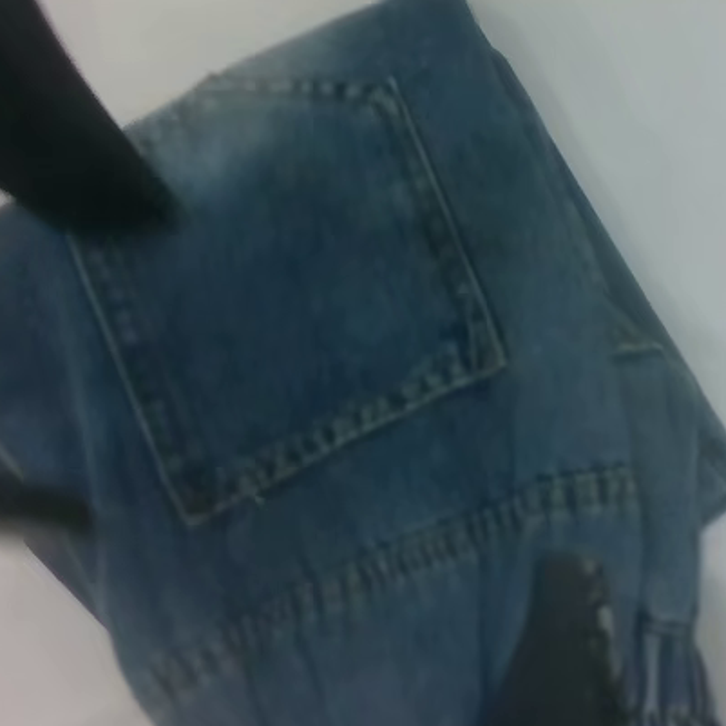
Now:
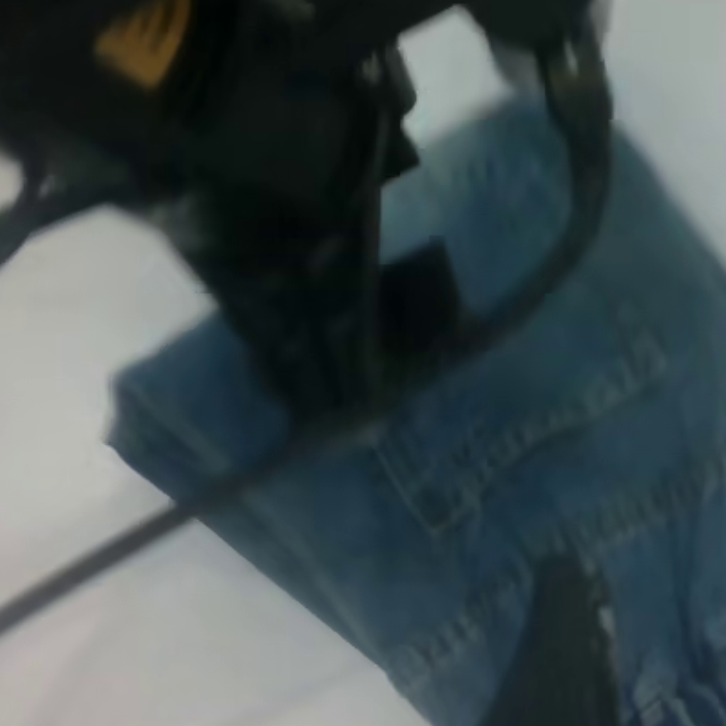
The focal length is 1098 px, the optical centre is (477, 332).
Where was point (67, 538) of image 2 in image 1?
out of view
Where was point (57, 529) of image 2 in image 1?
out of view
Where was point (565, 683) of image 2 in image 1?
on the gripper
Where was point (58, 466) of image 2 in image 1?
out of view
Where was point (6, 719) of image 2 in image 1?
out of view
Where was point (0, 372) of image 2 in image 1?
out of view
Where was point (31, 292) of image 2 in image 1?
out of view
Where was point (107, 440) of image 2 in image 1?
out of view
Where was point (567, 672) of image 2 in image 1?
on the gripper
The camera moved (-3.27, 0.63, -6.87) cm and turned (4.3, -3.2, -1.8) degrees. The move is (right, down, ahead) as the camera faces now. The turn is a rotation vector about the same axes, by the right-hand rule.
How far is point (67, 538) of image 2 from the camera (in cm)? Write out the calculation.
In image 1: out of view, so can't triangulate
Depth: about 48.4 cm
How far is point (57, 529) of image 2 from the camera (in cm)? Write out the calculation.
In image 1: out of view, so can't triangulate
Depth: about 48.7 cm
